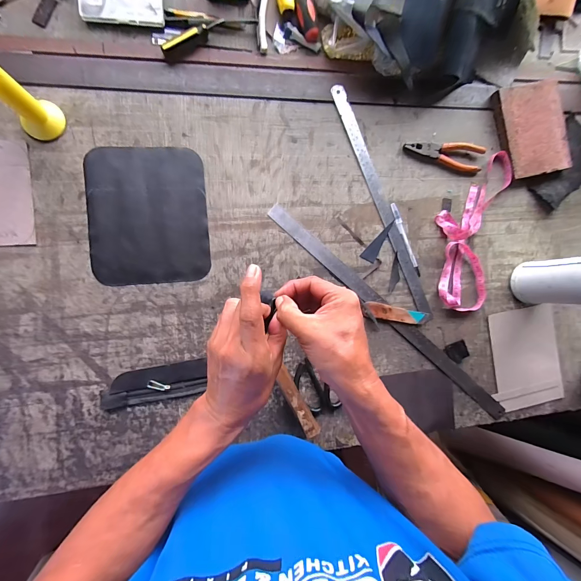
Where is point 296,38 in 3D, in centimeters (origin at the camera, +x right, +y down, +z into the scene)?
(1.1, -46.3, 55.4)

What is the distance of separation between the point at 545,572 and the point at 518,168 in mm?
672

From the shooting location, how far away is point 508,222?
644mm

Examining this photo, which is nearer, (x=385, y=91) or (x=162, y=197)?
(x=162, y=197)

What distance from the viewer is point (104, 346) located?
0.502m

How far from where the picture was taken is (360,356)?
0.273 meters

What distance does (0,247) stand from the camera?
18.85 inches

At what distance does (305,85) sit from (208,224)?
313 mm

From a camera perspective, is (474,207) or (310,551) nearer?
(310,551)

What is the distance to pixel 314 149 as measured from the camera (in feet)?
1.856

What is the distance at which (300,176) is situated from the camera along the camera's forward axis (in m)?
0.560

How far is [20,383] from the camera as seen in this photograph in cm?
48.3

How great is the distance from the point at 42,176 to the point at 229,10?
1.418 ft

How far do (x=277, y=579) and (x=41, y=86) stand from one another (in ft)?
2.349

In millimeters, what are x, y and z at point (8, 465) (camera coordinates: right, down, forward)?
(-452, 281, 484)

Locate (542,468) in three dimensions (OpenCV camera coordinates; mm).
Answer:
(1099, 777, 1318)

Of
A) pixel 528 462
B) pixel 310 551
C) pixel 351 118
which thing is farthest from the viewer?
pixel 528 462

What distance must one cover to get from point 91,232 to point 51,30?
33.0 centimetres

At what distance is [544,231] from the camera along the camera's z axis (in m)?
0.654

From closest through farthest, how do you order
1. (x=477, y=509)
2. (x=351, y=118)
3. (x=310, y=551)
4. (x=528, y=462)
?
(x=310, y=551) < (x=477, y=509) < (x=351, y=118) < (x=528, y=462)

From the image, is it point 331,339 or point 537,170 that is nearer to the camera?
point 331,339

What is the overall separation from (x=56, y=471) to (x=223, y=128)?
0.641 metres

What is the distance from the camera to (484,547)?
0.845 feet
